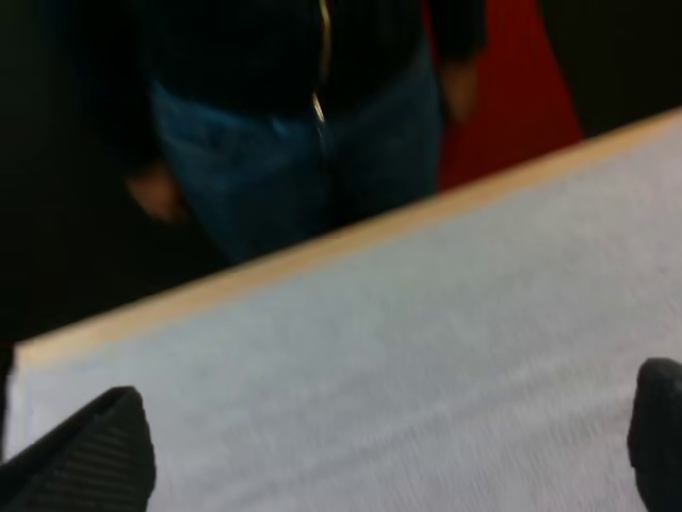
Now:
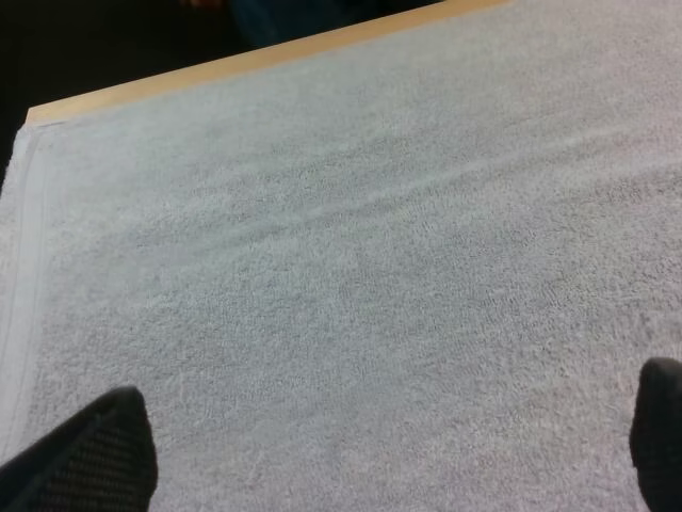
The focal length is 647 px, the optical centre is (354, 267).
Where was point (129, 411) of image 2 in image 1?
on the gripper
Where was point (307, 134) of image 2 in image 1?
[289, 373]
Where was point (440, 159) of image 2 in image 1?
[412, 398]
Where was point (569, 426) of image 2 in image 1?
out of view
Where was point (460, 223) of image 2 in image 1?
[439, 470]
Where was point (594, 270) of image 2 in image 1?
out of view
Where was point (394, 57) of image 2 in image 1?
[357, 283]
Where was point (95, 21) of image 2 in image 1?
[41, 162]
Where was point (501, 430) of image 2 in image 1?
out of view
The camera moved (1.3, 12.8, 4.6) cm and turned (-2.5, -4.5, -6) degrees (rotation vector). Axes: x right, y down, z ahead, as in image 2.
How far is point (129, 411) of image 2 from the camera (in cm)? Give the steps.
Match in image 1: it moves with the camera, so can't triangulate
Depth ≈ 8.7 cm
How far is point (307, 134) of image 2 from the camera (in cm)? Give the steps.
Match in image 1: (289, 373)
Lens distortion: small
With the camera's turn undone = (289, 373) rotated by (2.5, 4.5, 6) degrees = (331, 339)
Shift in y = 339 - 134 = 205 px
Pixels from centre = 339 - 267 = 72 px
Depth = (focal length · move down - pixels from centre · move ahead) / shift = (647 · 12.8 - 72 · 4.6) / 205 = (8281.6 - 331.2) / 205 = 7950.4 / 205 = 38.8 cm
